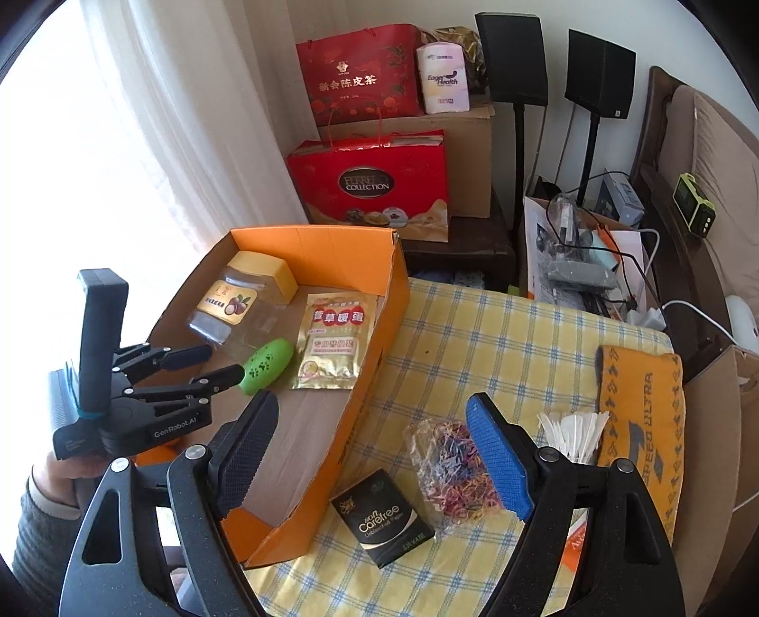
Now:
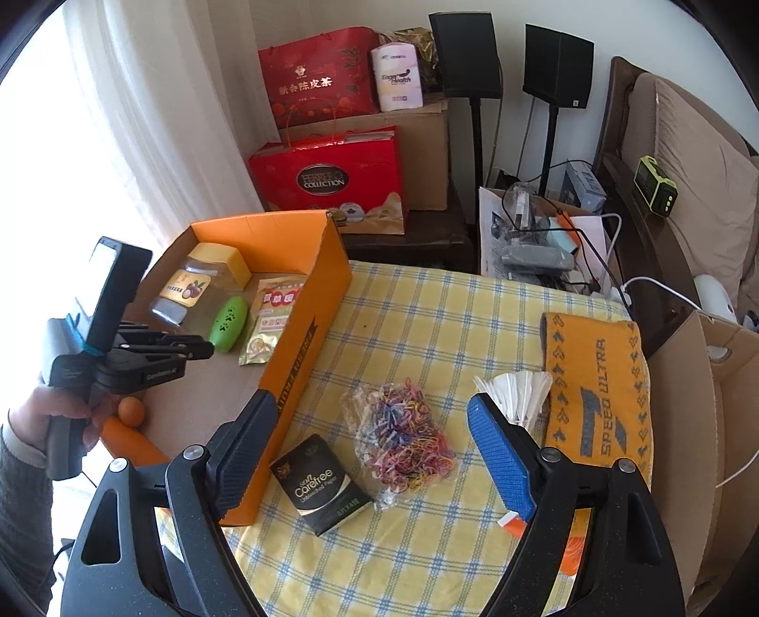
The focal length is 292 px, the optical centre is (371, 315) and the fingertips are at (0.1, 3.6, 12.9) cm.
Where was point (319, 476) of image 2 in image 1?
[386, 512]
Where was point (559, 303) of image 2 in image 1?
[612, 334]
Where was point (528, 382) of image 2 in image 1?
[592, 423]
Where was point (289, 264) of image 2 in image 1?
[342, 279]
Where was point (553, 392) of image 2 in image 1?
[606, 427]
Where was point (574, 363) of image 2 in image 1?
[625, 397]
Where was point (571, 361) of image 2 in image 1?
[622, 395]
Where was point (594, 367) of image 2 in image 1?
[641, 400]
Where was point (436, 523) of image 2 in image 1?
[492, 551]
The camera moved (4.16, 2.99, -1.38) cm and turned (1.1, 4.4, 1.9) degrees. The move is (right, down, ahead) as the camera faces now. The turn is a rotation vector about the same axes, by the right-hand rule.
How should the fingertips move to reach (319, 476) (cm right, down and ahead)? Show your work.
In image 1: (386, 512)
Lens distortion: too large to triangulate
Depth by eye ≈ 19.7 cm
Right of the camera ≈ -4.0 cm
Down from the camera ≈ 12.3 cm
Offset = (right, down, depth) - fingertips = (-4.0, 12.3, 19.7) - (0.1, 3.6, 12.9) = (-4.1, 8.7, 6.8) cm
Between the fingers? no
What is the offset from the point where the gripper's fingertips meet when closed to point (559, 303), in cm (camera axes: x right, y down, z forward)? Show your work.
In image 1: (612, 334)
Lens distortion: too large to triangulate
Depth by eye ≈ 27.9 cm
Right of the camera ≈ 21.0 cm
Down from the camera ≈ -1.2 cm
Offset = (right, down, depth) - fingertips = (21.0, -1.2, 27.9) - (0.1, 3.6, 12.9) = (20.9, -4.8, 15.0) cm
Between the fingers? no
